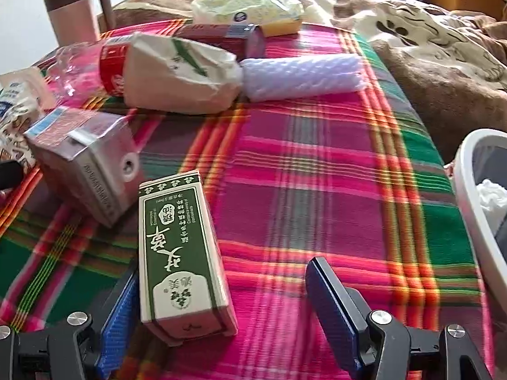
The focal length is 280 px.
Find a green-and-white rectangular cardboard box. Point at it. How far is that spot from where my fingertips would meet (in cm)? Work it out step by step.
Where the fingertips would meet: pixel (227, 269), depth ≈ 12.9 cm
Green-and-white rectangular cardboard box: pixel (180, 254), depth ≈ 10.1 cm
Forward = object depth - fingertip depth = 10.1 - 12.9 = -2.8 cm
Right of the fingertips ≈ -1.8 cm
Down from the fingertips ≈ -1.4 cm
Distance = √(forward² + right² + down²) = √((-2.8)² + (-1.8)² + (-1.4)²) = 3.6 cm
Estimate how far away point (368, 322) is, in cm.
7.0
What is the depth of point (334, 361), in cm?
9.4
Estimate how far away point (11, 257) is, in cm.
13.7
